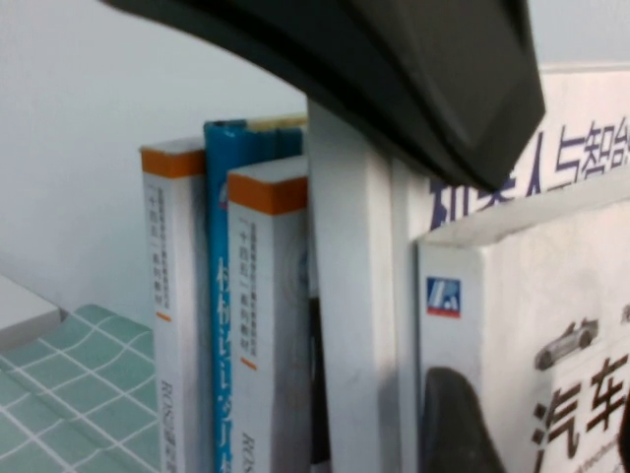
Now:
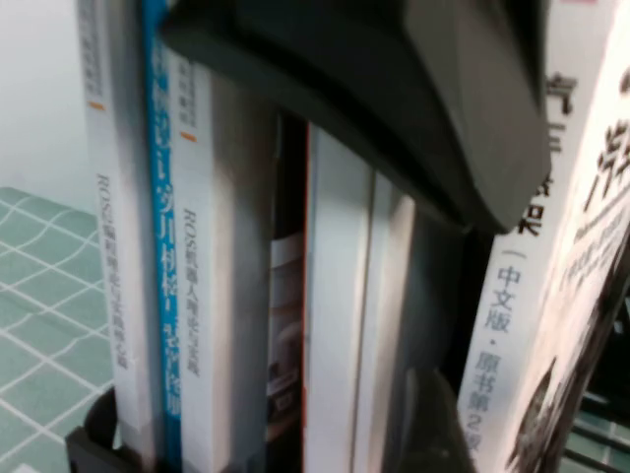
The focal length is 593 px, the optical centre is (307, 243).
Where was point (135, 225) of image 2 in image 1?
[193, 435]
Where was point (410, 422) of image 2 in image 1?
on the gripper
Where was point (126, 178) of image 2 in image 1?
[187, 390]
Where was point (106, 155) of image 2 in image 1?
[169, 365]
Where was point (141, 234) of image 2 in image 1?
[198, 443]
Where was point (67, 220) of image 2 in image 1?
[143, 342]
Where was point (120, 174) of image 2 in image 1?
[181, 386]
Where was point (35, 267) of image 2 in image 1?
[109, 394]
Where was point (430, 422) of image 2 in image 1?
on the gripper
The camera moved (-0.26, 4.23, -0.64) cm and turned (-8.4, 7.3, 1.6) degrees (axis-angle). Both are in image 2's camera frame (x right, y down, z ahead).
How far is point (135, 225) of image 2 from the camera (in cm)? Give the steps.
Same point in image 1: (193, 435)
Lens distortion: small
Without the rotation = (193, 435) rotated by (8.4, -7.3, -1.6) degrees = (122, 351)
Shift in y = 351 - 225 = 126 px
Pixels from centre = 351 - 243 = 108 px
Depth = (focal length * move down - pixels from centre * move ahead) / shift = (593 * 4.23 - 108 * (-0.64)) / 126 = (2508.39 - (-69.12)) / 126 = 2577.51 / 126 = 20.5 cm
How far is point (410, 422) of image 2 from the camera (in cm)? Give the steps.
Same point in image 1: it moves with the camera, so can't triangulate
Estimated depth ≈ 9.2 cm
